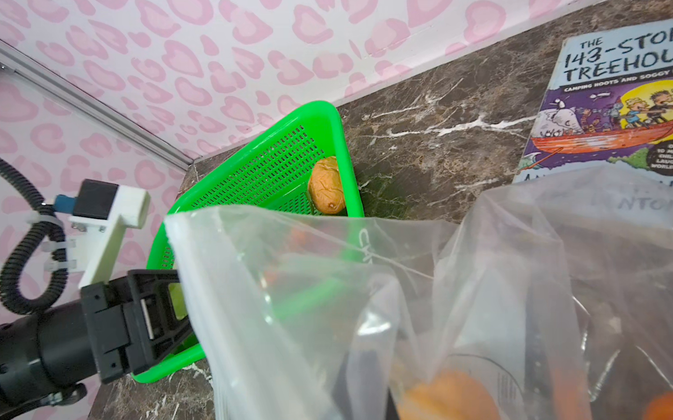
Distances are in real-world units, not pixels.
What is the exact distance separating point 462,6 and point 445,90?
11.1 cm

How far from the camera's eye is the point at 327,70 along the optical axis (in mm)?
533

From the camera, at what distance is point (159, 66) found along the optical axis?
597 mm

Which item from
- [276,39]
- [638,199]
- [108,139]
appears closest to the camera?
[638,199]

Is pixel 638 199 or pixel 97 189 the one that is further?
pixel 97 189

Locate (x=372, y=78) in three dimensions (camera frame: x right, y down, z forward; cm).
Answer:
(6.5, -22.0, 52.6)

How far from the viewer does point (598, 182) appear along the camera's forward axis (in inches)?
9.33

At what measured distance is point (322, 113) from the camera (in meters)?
0.400

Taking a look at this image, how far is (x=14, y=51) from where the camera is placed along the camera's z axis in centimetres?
61.7

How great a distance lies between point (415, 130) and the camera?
41.8 centimetres

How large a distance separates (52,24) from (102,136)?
237mm

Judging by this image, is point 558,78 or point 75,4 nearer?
point 558,78

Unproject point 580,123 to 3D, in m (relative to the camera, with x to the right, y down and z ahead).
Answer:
(0.233, -0.077, 0.268)

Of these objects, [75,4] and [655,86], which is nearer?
[655,86]

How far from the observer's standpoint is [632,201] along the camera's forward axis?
0.217 m

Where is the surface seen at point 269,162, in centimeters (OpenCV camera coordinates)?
(-10.4, -7.2, 48.6)

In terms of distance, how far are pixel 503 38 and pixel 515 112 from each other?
0.414 ft

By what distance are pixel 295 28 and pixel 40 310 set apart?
441mm

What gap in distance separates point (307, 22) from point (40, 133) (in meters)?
0.604

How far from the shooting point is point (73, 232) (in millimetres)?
262

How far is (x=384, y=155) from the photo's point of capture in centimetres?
43.4

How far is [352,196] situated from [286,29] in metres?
0.327

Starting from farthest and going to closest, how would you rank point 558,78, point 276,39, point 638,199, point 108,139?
point 108,139 → point 276,39 → point 558,78 → point 638,199
